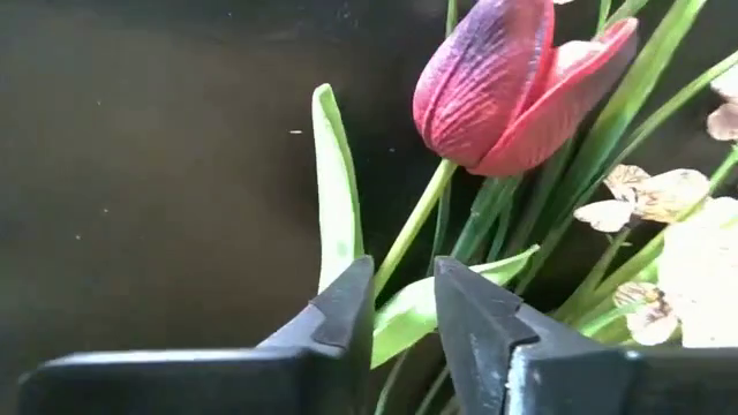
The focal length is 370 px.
camera to the spot at (675, 137) distance pls
[inches]
4.4

Estimate the camera's range to the spot at (125, 337). [inches]
6.0

Give me the range from the camera to the spot at (167, 339). [inches]
5.9

The spot at (7, 120): how much farther than the spot at (513, 146)? [inches]
1.7

Say the depth of the spot at (306, 299). [inches]
5.5

Depth of the spot at (198, 255) from the viewer? [inches]
5.4

What is the distance between the spot at (198, 255) and the spot at (675, 137), measured point to point? [inches]
6.4

